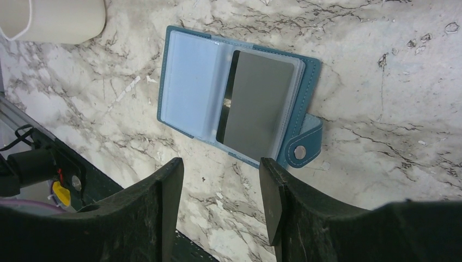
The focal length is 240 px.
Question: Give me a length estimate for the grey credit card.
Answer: 8.5 centimeters

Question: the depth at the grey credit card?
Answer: 18.9 centimeters

